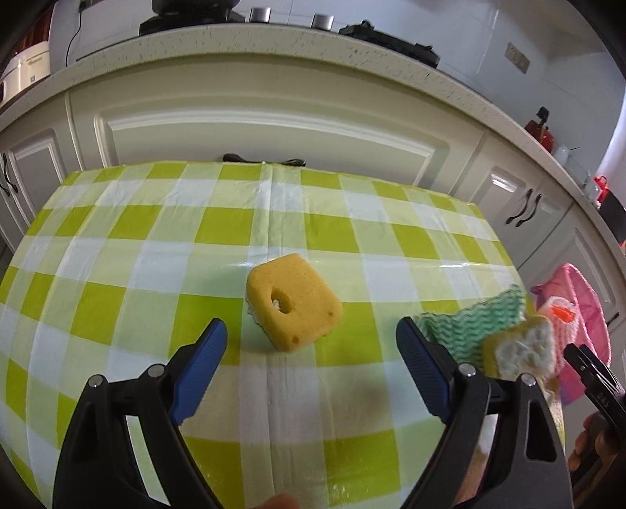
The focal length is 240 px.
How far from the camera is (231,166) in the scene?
0.316 meters

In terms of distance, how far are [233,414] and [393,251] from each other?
0.754 ft

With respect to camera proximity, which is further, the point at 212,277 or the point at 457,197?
the point at 457,197

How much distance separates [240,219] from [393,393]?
22.6 cm

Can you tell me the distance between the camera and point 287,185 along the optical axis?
0.307 metres

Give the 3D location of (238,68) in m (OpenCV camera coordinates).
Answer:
(-0.095, -0.244, 0.230)

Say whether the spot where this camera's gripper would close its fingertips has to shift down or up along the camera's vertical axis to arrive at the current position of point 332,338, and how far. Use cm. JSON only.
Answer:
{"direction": "down", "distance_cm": 3.0}

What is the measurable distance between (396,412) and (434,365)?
0.372 ft

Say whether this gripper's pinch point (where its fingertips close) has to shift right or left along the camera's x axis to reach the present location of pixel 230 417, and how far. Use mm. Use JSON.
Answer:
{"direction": "left", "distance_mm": 56}

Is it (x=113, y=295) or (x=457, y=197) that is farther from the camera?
(x=457, y=197)

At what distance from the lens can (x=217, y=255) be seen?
217mm

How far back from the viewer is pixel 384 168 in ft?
1.248

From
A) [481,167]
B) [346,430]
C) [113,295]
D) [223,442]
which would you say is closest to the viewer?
[223,442]

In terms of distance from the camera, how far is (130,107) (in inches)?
9.22

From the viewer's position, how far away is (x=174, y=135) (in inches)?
11.55

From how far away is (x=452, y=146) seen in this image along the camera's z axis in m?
0.343

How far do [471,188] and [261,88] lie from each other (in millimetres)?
445

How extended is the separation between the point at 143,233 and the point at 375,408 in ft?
0.912

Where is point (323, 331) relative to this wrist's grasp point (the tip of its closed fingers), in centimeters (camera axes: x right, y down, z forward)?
(0.8, 1.6, 3.3)

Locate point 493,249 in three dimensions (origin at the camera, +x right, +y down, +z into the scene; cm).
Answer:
(31.5, -1.5, 33.1)

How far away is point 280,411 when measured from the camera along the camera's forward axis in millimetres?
144

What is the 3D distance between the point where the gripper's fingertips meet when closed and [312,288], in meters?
0.050

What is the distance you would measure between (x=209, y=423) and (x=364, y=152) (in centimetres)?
39.5

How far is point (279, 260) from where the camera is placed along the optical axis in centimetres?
18.7

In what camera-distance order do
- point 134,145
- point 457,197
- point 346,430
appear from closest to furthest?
point 346,430, point 134,145, point 457,197

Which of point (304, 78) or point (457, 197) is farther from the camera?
point (457, 197)

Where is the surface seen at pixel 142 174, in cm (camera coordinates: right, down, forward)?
(-24.9, -12.2, 27.5)
